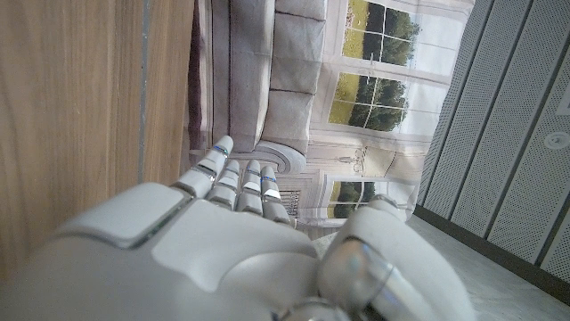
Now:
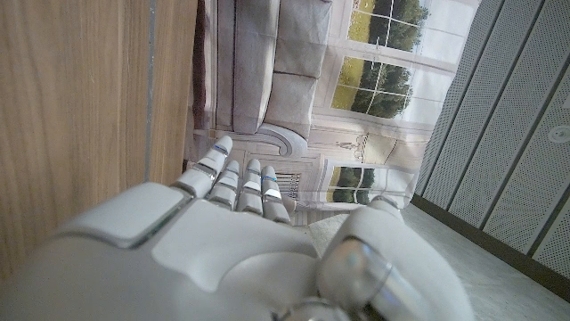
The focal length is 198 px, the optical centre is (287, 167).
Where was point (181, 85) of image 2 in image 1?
[176, 106]
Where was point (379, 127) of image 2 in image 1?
[377, 140]
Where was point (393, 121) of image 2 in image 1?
[391, 134]
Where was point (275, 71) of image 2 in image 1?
[271, 89]
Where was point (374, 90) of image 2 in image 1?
[371, 104]
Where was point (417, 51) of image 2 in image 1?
[411, 65]
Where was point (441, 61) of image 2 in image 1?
[435, 73]
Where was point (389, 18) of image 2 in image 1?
[382, 34]
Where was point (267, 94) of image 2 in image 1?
[264, 112]
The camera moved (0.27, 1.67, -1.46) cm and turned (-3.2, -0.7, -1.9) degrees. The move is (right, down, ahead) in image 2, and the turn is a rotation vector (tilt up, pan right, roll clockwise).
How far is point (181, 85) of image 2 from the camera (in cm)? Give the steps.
Match in image 1: (176, 106)
Lens distortion: small, but non-square pixels can throw off triangulation
Depth ≈ 50.6 cm
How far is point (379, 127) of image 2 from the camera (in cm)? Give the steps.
Match in image 1: (377, 140)
Lens distortion: small
With the camera's turn undone = (377, 140) rotated by (3.2, 0.7, 1.9) degrees = (382, 132)
Disparity in y = 132 − 127 = 5 px, too small to triangulate
Depth ≈ 71.3 cm
